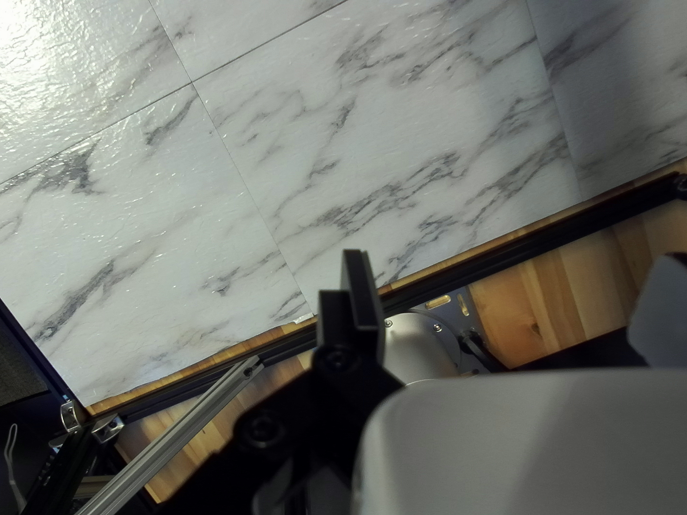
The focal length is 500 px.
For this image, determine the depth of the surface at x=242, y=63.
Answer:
Estimated at 47 cm.
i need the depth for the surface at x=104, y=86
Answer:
Somewhere near 46 cm.
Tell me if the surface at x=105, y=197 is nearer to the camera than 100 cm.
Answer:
yes
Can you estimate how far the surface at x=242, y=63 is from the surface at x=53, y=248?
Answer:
About 28 cm apart.
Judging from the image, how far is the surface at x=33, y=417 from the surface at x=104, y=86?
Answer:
About 64 cm apart.
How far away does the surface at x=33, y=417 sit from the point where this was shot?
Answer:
It's about 81 cm away.
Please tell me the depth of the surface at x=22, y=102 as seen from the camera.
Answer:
Roughly 46 cm.
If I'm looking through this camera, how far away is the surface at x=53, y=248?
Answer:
That's 51 cm.
